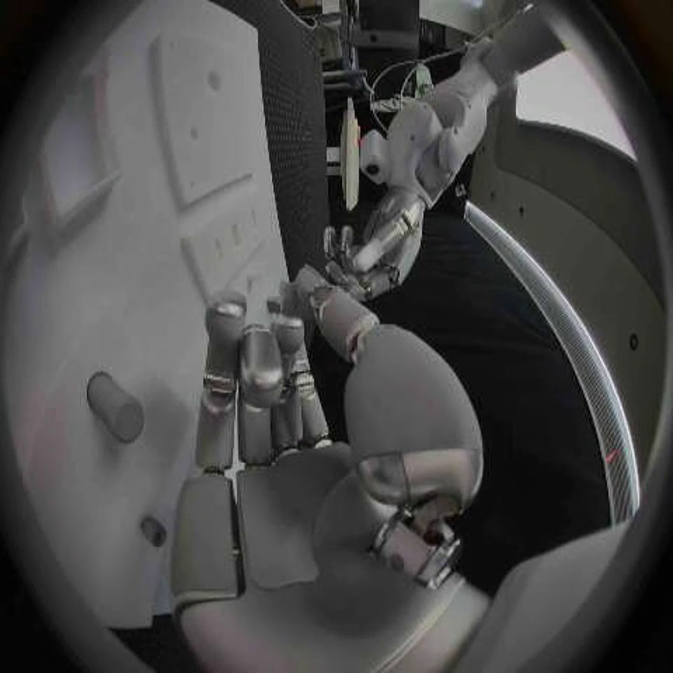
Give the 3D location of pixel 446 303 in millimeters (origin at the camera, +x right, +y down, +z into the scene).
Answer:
(688, -152, 1005)

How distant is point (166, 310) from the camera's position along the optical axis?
101mm

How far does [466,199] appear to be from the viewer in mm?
1755

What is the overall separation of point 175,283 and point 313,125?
16.58 inches

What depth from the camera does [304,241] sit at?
14.96 inches

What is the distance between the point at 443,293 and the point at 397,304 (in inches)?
13.44

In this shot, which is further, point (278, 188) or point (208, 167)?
point (278, 188)

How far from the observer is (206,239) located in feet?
0.414

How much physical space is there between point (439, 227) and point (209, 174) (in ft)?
6.856

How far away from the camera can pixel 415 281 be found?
3.747 ft

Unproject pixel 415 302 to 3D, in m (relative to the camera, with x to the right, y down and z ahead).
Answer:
(0.488, -0.154, 1.028)

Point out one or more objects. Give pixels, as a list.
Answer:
- round peg (115, 407)

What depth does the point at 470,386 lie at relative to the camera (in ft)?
2.308

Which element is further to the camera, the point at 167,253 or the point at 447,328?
the point at 447,328

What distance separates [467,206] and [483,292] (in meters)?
1.430

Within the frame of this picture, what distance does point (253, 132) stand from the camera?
0.153 m

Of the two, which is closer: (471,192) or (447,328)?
(447,328)

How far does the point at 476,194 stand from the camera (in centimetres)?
156.3
